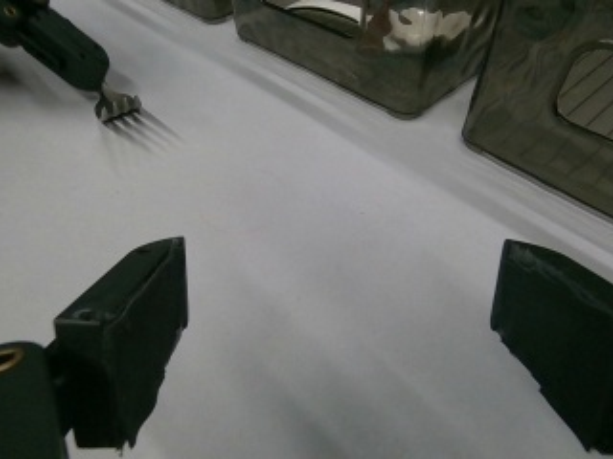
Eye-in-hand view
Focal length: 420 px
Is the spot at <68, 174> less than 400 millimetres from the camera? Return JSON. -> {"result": true}
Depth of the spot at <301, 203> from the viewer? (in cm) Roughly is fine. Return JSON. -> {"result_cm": 18}
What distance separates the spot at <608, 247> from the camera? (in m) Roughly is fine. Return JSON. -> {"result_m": 0.16}
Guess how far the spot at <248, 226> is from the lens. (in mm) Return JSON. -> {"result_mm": 173}
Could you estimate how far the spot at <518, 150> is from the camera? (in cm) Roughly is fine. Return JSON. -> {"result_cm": 18}
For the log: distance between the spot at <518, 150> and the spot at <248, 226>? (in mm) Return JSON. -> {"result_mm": 119}
